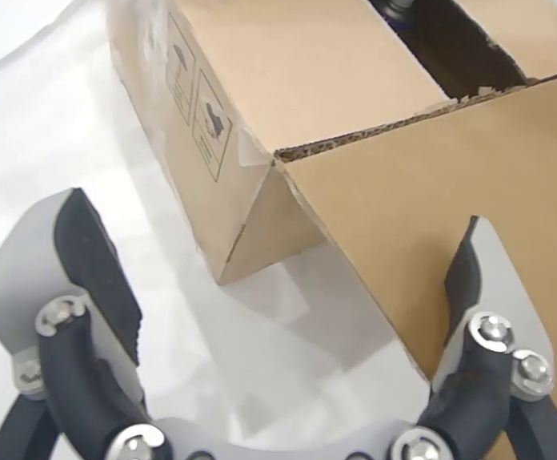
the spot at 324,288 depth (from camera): 305 millimetres
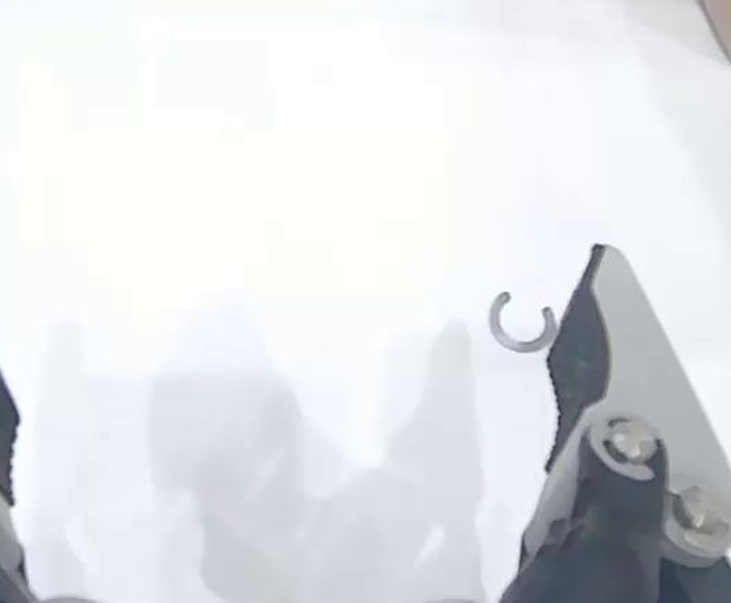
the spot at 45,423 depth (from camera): 192 millimetres
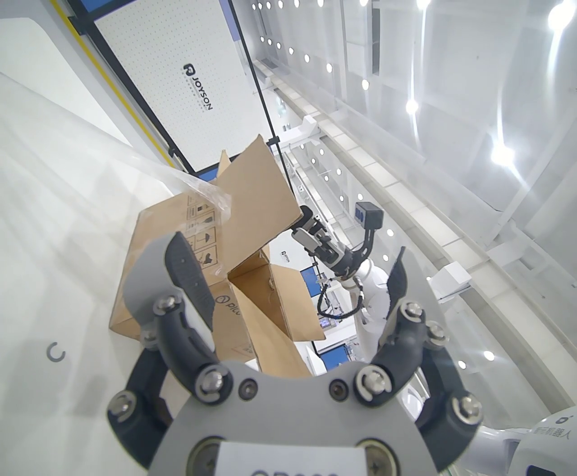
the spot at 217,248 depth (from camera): 286 millimetres
